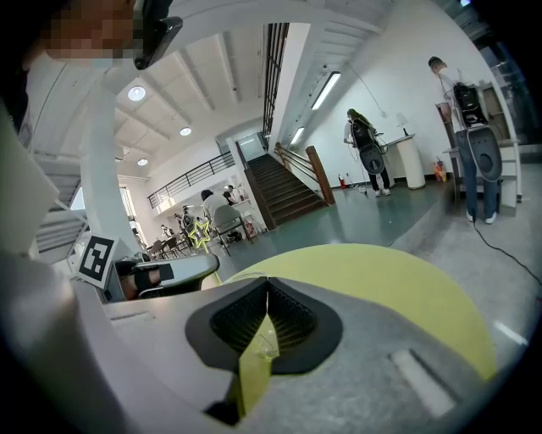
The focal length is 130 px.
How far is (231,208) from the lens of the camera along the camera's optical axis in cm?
193.1

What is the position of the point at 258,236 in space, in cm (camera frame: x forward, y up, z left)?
(239.8, -41.7, 19.9)

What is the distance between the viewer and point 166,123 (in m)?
4.37

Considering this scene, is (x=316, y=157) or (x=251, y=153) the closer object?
(x=316, y=157)

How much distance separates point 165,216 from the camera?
6.51 meters

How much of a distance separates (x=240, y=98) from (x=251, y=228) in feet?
22.52

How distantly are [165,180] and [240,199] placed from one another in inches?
243.44

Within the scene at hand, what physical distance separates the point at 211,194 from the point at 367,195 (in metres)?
2.81

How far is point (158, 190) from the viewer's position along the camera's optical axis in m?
5.69

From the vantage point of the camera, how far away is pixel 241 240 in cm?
254.2

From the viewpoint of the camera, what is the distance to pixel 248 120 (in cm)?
572.8

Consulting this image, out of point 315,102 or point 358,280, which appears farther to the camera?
point 315,102

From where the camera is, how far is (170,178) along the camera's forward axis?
579.4cm

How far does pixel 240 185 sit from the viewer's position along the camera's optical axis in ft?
8.41

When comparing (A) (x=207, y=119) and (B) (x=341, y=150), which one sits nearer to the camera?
(B) (x=341, y=150)

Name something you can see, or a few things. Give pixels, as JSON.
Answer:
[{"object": "clear cup", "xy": [261, 338]}, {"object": "star", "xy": [201, 230]}]

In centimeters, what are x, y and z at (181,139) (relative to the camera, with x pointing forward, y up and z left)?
(552.9, 401.7, 470.7)

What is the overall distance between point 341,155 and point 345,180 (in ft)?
2.44
